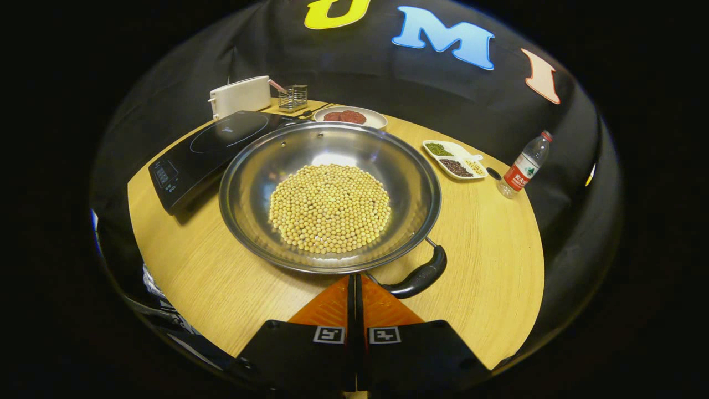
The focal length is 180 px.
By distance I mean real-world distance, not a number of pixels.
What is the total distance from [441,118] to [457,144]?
0.535ft

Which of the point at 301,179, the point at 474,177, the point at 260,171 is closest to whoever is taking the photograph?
the point at 260,171

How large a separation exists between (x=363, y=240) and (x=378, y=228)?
0.089 feet

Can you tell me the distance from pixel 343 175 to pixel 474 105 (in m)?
0.556

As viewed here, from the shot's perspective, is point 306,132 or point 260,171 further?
point 306,132

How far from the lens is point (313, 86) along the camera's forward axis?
612mm

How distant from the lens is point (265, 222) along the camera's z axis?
0.202 metres

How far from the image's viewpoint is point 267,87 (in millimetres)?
457

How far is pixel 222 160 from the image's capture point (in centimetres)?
23.0

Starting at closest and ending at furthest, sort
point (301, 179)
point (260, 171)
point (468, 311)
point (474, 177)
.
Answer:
1. point (468, 311)
2. point (260, 171)
3. point (301, 179)
4. point (474, 177)

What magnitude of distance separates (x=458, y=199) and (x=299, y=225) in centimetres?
29.1

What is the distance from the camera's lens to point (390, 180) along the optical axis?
0.266 meters

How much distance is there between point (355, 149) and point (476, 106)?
20.09 inches

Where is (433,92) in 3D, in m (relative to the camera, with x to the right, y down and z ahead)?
(0.269, -0.432, 0.458)

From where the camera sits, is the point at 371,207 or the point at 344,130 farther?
the point at 344,130

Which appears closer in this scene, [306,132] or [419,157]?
[419,157]

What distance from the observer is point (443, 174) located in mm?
362

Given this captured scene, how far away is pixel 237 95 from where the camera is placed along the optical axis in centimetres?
37.5

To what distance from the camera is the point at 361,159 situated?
29.1 cm

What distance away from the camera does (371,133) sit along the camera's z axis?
0.274 meters

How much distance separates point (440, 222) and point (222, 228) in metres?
0.335

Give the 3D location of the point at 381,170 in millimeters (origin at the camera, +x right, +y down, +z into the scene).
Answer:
(42, -60, 278)

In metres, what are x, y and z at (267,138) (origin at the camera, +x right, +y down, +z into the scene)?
(-0.134, -0.111, 0.230)
